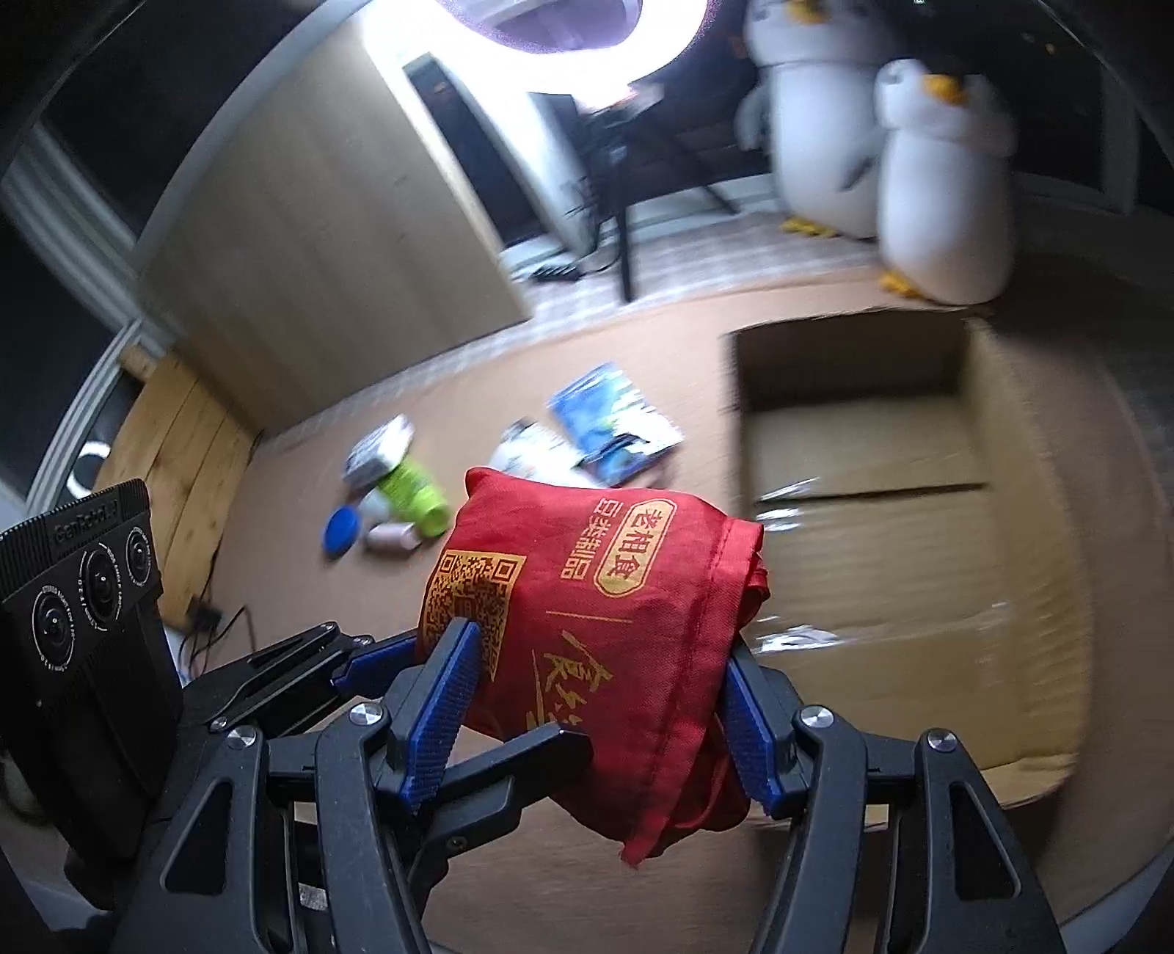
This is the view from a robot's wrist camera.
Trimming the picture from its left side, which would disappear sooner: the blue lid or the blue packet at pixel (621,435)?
The blue lid

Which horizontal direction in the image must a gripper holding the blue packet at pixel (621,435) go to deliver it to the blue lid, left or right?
Left

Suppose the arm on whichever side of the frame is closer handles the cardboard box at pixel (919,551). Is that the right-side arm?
Yes

